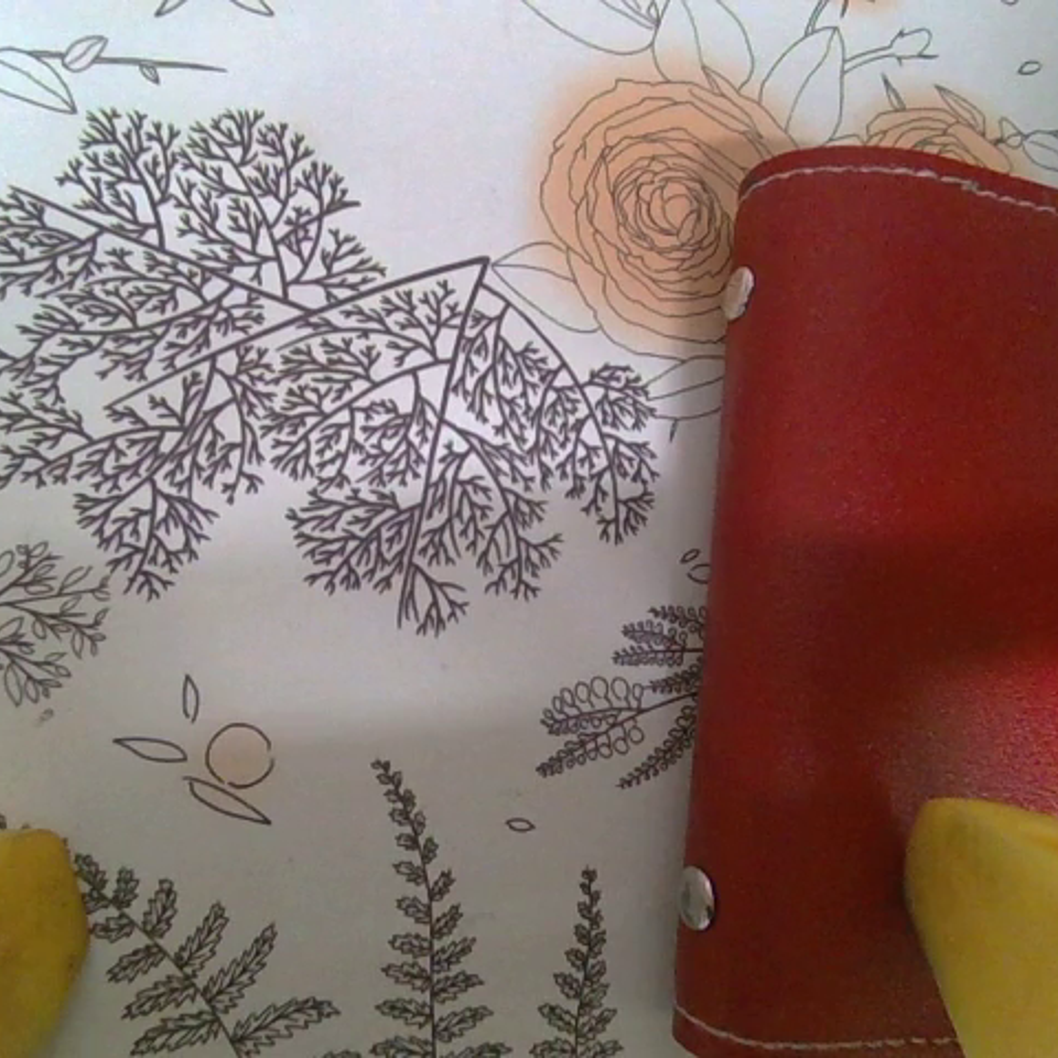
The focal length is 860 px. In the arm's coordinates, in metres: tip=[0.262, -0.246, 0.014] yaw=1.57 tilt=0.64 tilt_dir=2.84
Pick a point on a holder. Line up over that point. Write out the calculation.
Holder: pixel (942, 554)
Spot straight below the gripper: (467, 832)
Gap right in the picture ~ 0.053 m
Gap up in the picture ~ 0.031 m
Picture right, in the arm's axes = (cos(yaw), sin(yaw)) = (cos(1.57), sin(1.57)) = (0.001, 1.000)
Picture up, in the arm's axes = (-sin(yaw), cos(yaw)) = (-1.000, 0.001)
Move = gap right * picture right + gap up * picture up = 0.053 * (0.001, 1.000) + 0.031 * (-1.000, 0.001) = (-0.031, 0.053) m
Target = tip + move = (0.262, -0.246) + (-0.031, 0.053) = (0.231, -0.193) m
Length of the move = sqrt((-0.031)**2 + 0.053**2) = 0.061 m
Lined up already (within 0.02 m)? 0.061 >= 0.02, so no
